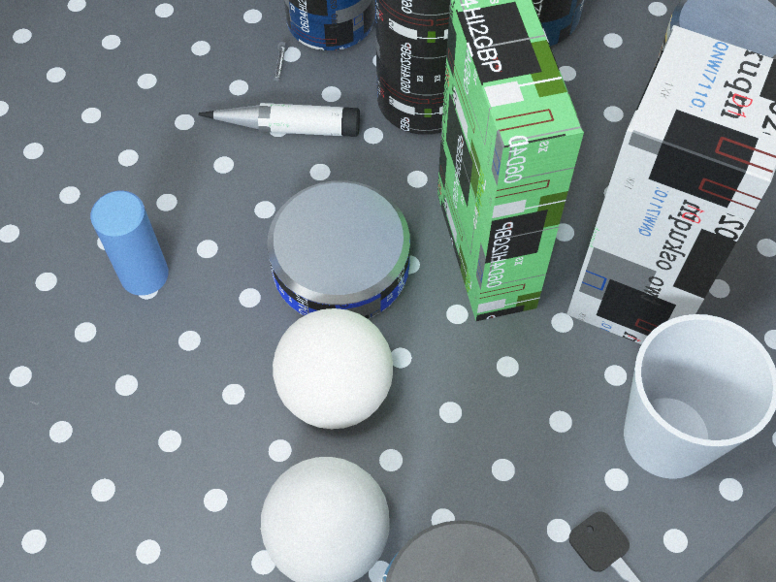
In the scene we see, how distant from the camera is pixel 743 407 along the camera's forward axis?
0.559m

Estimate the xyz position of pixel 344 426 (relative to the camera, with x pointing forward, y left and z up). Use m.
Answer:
(0.579, 0.024, -0.074)

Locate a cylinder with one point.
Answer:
(130,242)

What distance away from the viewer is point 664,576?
0.570 metres

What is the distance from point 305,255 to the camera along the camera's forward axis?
62.2 centimetres

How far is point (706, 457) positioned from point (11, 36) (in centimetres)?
54.1

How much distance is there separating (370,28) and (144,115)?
0.544 ft

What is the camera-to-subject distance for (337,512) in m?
0.520

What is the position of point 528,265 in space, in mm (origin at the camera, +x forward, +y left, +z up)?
(589, -78, 14)

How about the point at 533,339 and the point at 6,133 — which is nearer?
the point at 533,339

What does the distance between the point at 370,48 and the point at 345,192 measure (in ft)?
0.480

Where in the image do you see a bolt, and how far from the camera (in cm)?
(278,67), 72.4 cm

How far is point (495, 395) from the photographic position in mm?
618

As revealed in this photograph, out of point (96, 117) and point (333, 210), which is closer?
point (333, 210)

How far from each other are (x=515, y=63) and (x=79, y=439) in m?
0.323

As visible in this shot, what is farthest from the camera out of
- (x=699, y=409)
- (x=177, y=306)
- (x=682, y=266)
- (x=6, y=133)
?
(x=6, y=133)

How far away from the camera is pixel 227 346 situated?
24.94 inches

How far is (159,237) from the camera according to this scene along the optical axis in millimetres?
669

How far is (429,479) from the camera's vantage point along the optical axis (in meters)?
0.595
